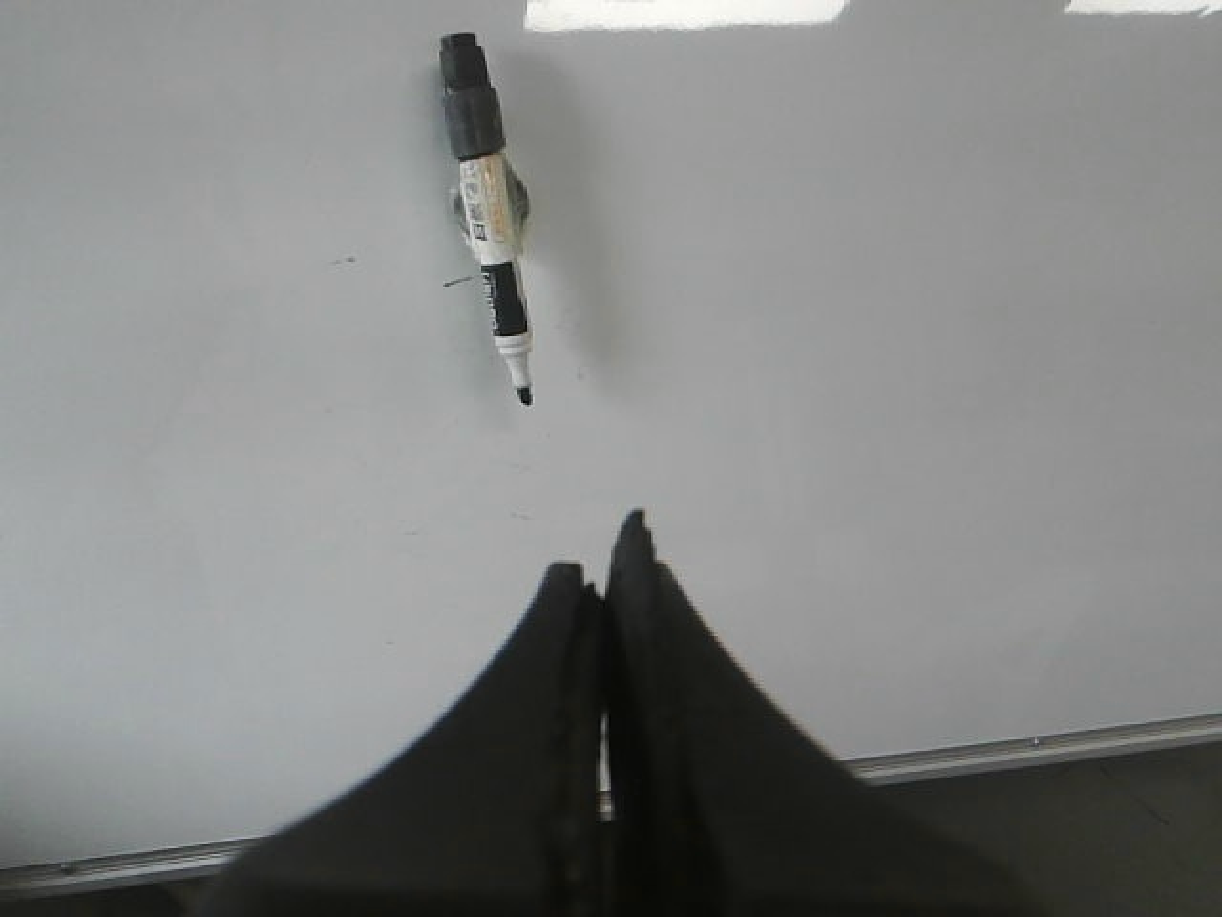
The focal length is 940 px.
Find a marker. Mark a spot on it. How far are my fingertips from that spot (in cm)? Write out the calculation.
Where the fingertips would meet: pixel (609, 687), depth ≈ 11.6 cm
Marker: pixel (489, 190), depth ≈ 34.2 cm
Ahead = object depth − fingertip depth = 34.2 − 11.6 = 22.6 cm
Right of the fingertips ≈ -4.4 cm
Down from the fingertips ≈ -11.6 cm
Distance = √(ahead² + right² + down²) = √(22.6² + (-4.4)² + (-11.6)²) = 25.8 cm
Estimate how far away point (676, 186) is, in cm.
37.7
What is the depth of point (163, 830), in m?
0.447
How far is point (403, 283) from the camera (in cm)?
37.4
